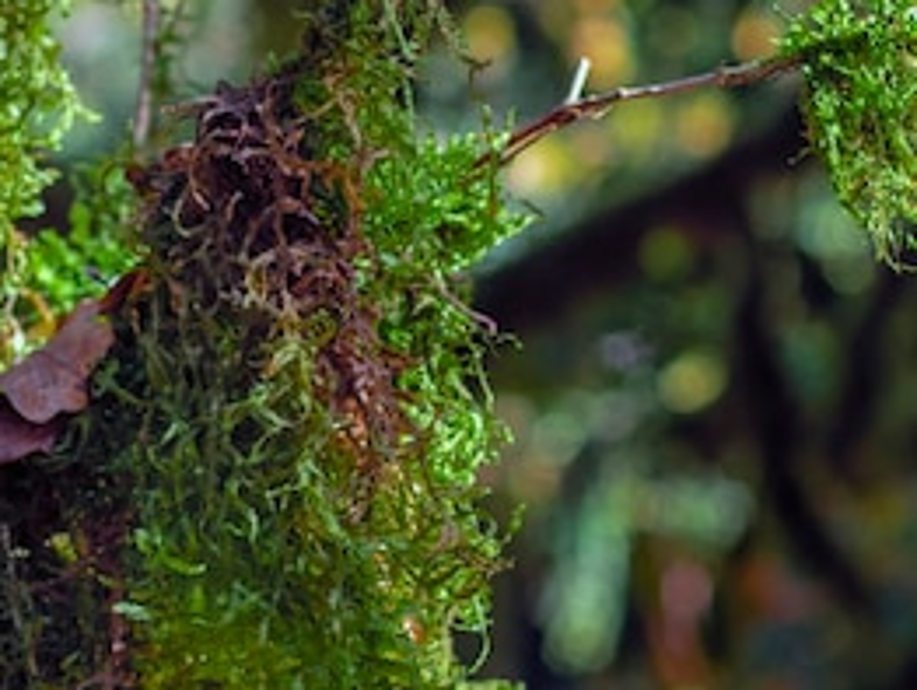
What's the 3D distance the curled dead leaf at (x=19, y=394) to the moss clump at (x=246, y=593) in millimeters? 87
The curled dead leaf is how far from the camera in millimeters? 926
